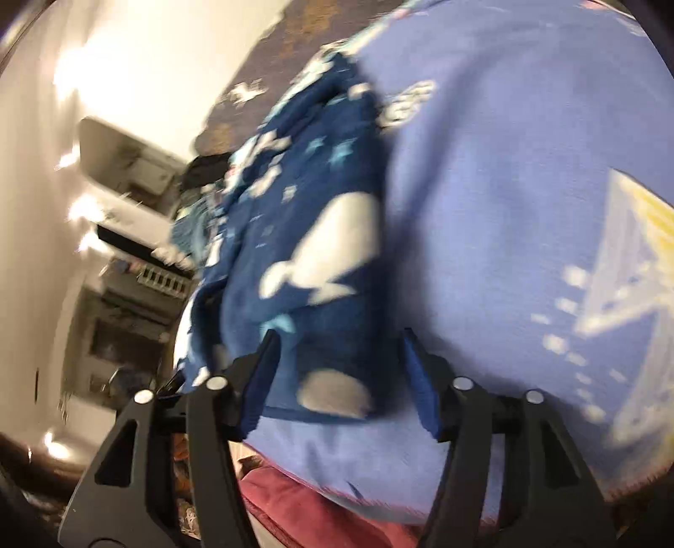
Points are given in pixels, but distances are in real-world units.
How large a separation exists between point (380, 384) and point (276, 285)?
0.089 meters

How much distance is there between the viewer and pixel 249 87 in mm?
1142

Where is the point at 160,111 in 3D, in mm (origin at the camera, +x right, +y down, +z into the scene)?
(-1362, -1201, 1367)

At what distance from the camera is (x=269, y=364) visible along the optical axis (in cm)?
9.9

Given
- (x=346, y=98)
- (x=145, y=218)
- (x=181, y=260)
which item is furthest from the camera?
(x=181, y=260)

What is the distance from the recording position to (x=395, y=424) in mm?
107

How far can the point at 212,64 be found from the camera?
1104 mm

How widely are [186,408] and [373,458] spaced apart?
0.096 meters

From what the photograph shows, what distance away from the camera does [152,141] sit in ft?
5.311

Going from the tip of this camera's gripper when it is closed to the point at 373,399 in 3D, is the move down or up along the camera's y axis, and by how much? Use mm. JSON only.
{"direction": "down", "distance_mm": 27}

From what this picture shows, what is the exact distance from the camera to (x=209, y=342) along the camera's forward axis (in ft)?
0.748

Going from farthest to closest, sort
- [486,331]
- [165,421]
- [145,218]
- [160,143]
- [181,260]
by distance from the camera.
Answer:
[181,260] → [145,218] → [160,143] → [486,331] → [165,421]

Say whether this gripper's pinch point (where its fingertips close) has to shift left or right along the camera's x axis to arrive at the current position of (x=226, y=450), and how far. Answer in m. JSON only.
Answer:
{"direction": "left", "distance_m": 0.029}

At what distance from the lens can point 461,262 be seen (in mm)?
113

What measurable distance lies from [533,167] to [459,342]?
9.4 cm

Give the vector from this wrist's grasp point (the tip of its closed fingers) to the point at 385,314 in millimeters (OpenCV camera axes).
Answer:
(23, -12, 3)

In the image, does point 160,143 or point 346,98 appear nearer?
point 346,98

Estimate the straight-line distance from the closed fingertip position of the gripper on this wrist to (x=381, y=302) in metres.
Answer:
0.028

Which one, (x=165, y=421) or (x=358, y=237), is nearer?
(x=165, y=421)

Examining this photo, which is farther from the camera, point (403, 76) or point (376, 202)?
point (403, 76)

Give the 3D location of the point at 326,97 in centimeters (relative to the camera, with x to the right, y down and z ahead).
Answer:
(-1.6, -24.4, 31.4)

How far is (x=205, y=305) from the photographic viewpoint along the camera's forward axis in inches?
9.80

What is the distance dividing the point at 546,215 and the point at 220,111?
5.798ft

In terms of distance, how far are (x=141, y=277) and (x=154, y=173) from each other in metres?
1.819

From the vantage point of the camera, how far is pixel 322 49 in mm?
818

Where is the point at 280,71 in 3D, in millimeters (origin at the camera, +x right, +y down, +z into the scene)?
(-290, -991, 1010)
